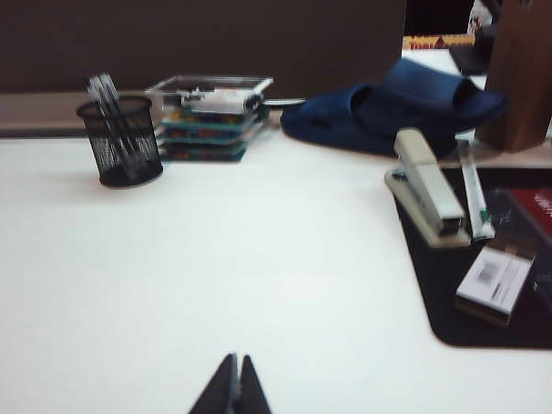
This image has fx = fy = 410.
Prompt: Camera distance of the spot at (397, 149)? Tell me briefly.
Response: 18.5 in from the camera.

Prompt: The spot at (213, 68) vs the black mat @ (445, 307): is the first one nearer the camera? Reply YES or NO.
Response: NO

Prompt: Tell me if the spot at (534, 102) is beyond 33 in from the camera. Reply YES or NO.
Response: NO

